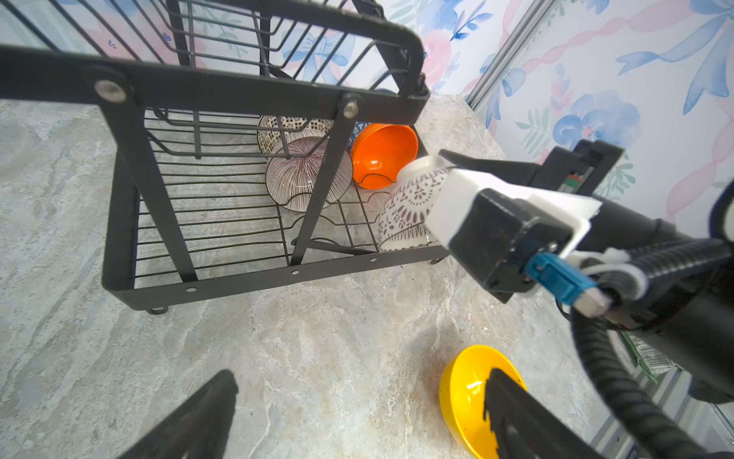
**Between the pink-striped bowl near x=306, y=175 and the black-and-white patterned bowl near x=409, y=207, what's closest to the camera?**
black-and-white patterned bowl

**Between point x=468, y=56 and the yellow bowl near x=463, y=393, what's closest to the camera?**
yellow bowl near x=463, y=393

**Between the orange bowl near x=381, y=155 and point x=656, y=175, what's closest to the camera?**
orange bowl near x=381, y=155

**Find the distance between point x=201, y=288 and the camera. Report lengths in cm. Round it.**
24

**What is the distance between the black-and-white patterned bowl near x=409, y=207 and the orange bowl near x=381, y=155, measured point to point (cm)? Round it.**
25

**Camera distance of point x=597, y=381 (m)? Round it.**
0.08

